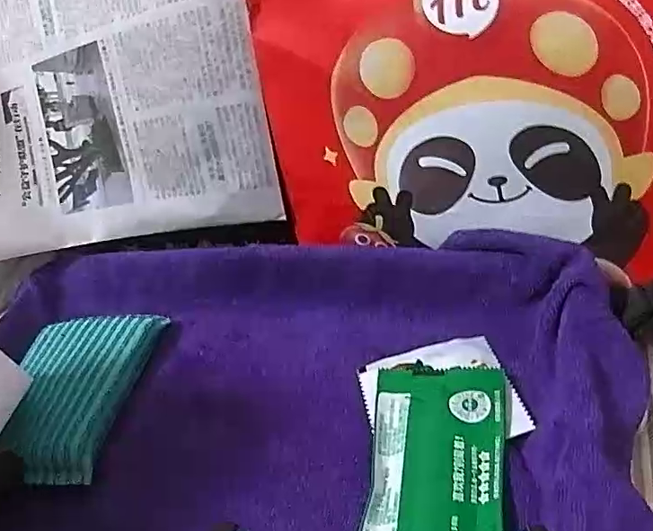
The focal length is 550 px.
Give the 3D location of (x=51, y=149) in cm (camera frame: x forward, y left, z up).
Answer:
(32.6, 17.8, 8.4)

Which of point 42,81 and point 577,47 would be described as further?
point 42,81

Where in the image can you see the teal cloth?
(82, 402)

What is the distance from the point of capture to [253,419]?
0.783 feet

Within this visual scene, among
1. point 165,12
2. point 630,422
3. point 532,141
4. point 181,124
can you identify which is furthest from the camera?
point 181,124

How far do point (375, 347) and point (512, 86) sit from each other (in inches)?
5.43

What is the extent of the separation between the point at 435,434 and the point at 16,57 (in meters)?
0.34

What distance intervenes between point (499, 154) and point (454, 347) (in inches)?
3.62

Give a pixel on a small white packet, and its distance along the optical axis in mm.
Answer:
[459, 358], 242 mm

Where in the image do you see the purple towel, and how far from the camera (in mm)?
(235, 358), 277 mm

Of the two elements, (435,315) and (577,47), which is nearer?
(577,47)

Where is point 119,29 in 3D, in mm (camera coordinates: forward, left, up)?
(275, 115, 137)

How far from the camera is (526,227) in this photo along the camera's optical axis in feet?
0.84

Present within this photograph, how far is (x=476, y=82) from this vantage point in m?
0.23

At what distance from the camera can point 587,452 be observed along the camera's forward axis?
154 mm

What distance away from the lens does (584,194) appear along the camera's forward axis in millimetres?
236

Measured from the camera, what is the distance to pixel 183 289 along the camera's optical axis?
1.036 ft

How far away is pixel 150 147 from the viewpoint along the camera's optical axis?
30.8 centimetres

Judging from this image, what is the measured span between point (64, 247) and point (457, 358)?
262 millimetres

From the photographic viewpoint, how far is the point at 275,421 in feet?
0.77

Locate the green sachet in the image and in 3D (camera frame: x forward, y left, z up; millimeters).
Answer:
(432,511), at (175, -36, -84)
